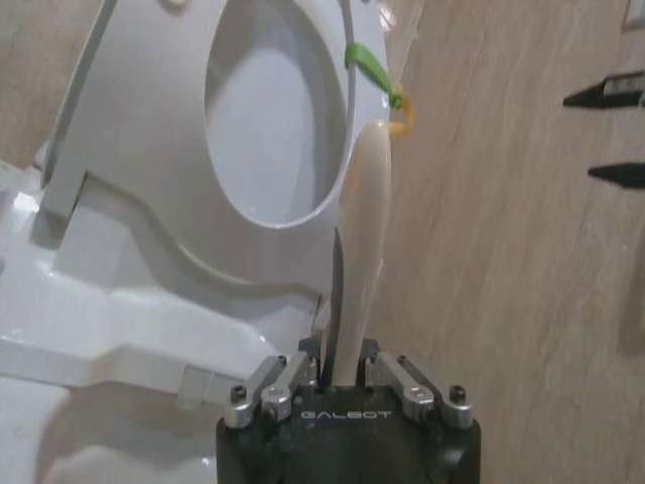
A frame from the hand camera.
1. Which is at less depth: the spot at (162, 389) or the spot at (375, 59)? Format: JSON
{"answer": "spot at (162, 389)"}
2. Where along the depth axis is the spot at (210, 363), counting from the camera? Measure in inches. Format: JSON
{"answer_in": 16}
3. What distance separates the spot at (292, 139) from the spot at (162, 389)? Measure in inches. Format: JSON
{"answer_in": 13}
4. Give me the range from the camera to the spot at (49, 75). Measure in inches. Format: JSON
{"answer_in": 23}
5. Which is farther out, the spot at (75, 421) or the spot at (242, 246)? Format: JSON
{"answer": "spot at (242, 246)"}
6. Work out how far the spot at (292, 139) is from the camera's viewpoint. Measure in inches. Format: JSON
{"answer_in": 21}
